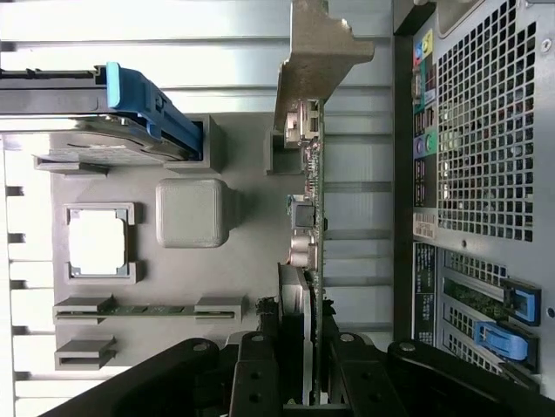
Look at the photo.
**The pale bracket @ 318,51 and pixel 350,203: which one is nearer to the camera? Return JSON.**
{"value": "pale bracket @ 318,51"}

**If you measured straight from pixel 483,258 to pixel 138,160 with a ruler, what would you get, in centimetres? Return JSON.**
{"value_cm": 22.6}

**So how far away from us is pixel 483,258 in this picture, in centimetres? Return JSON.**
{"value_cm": 17.9}

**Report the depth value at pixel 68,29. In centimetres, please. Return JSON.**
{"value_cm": 28.4}

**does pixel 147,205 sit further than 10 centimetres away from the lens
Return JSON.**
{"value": true}

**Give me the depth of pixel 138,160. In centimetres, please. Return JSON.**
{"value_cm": 24.5}

